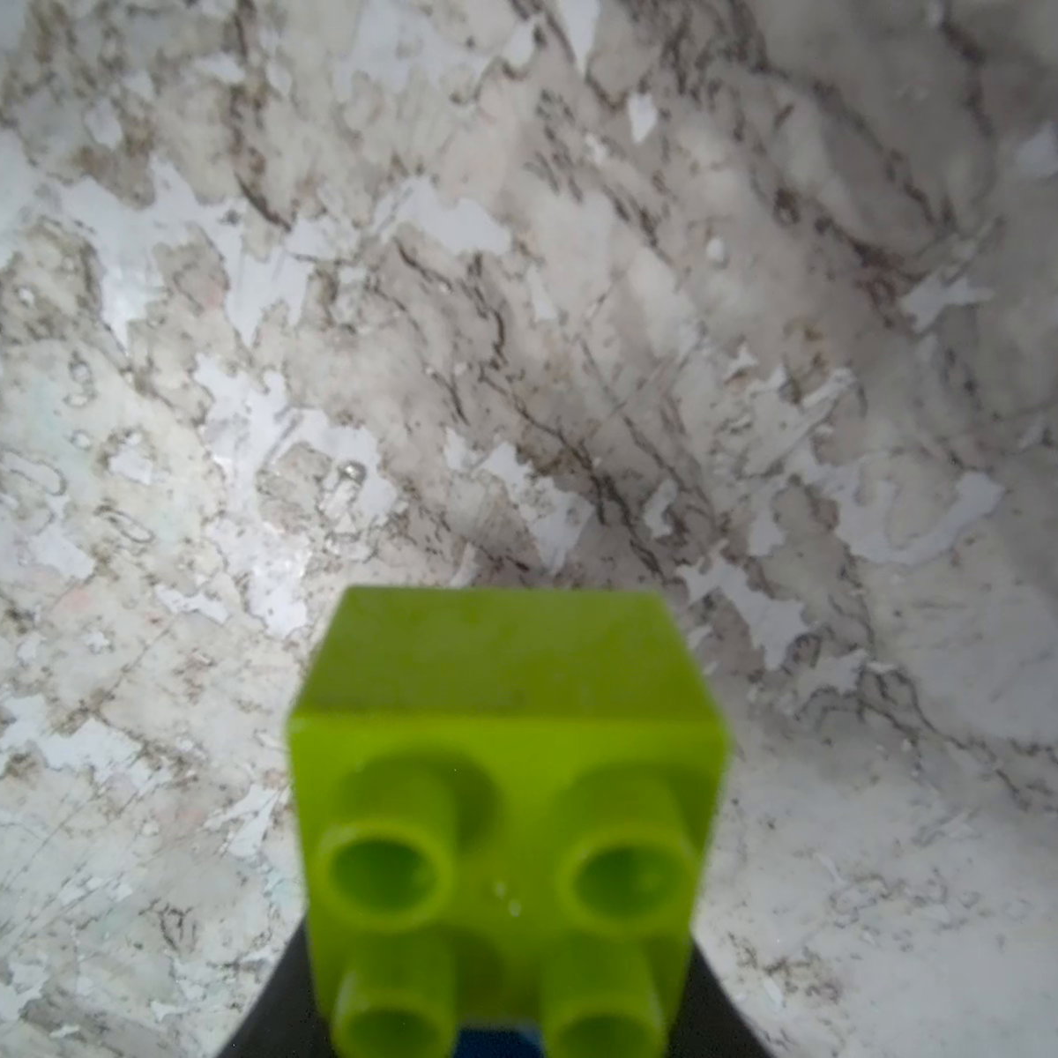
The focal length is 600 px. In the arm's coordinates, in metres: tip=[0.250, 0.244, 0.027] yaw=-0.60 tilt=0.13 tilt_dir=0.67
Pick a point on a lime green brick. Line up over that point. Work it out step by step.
Lime green brick: at (502, 780)
Going straight down, the gripper lands at: (473, 764)
Offset right in the picture ≈ 0.000 m
Offset up in the picture ≈ 0.040 m (measured in the arm's xy plane; from this camera angle, the point appears below the landing spot)
Picture right, in the arm's axes = (cos(yaw), sin(yaw)) = (cos(-0.60), sin(-0.60)) = (0.825, -0.565)
Picture up, in the arm's axes = (-sin(yaw), cos(yaw)) = (0.565, 0.825)
Move = offset right × picture right + offset up × picture up = 0.000 × (0.825, -0.565) + 0.040 × (0.565, 0.825) = (0.023, 0.033) m
New position = tip + move = (0.250, 0.244) + (0.023, 0.033) = (0.273, 0.277) m
Length of the move = √(0.023² + 0.033²) = 0.040 m
Lined up before the move (within 0.02 m)? 0.040 ≥ 0.02, so no
